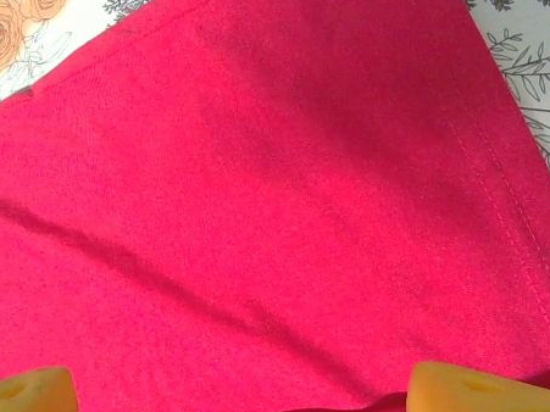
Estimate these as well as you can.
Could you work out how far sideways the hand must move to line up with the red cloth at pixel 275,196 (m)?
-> Right: 0.015 meters
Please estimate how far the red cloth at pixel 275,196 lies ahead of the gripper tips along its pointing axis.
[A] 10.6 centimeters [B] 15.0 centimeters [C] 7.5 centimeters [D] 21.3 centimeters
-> A
